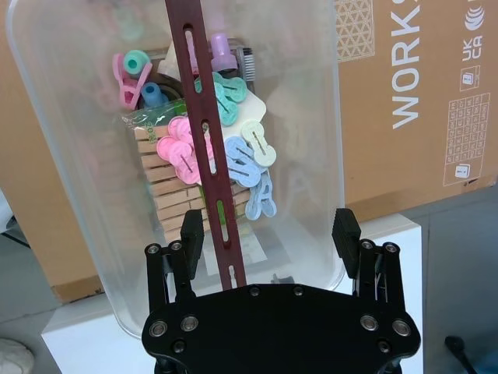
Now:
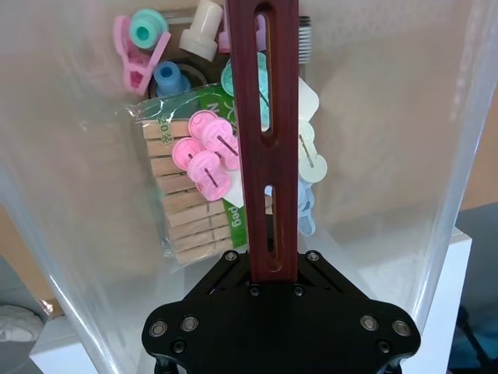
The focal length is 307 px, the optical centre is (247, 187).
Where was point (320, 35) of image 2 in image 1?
[261, 60]
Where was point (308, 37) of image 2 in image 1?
[252, 62]
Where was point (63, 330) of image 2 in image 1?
[60, 312]
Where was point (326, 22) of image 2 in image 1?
[264, 50]
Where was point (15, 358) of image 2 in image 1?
out of view
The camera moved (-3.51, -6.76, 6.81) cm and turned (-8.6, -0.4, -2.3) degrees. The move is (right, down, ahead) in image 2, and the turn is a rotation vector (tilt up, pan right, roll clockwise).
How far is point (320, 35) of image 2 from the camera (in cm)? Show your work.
In image 1: (261, 60)
Lens distortion: small
Corrected for the turn = (261, 60) rotated by (8.6, 0.4, 2.3) degrees = (271, 3)
Disparity in x = 271 - 320 = -49 px
Pixels from centre = 271 - 247 = 24 px
Depth = (focal length × move right - pixels from centre × move ahead) / disparity = (307 × (-3.51) - 24 × 6.81) / (-49) = (-1077.57 - 163.44) / (-49) = -1241.01 / (-49) = 25.3 cm
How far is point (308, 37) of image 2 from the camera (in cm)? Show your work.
In image 1: (252, 62)
Lens distortion: small
Corrected for the turn = (252, 62) rotated by (8.6, 0.4, 2.3) degrees = (261, 5)
Disparity in x = 261 - 308 = -47 px
Pixels from centre = 261 - 247 = 14 px
Depth = (focal length × move right - pixels from centre × move ahead) / disparity = (307 × (-3.51) - 14 × 6.81) / (-47) = (-1077.57 - 95.34) / (-47) = -1172.91 / (-47) = 25.0 cm
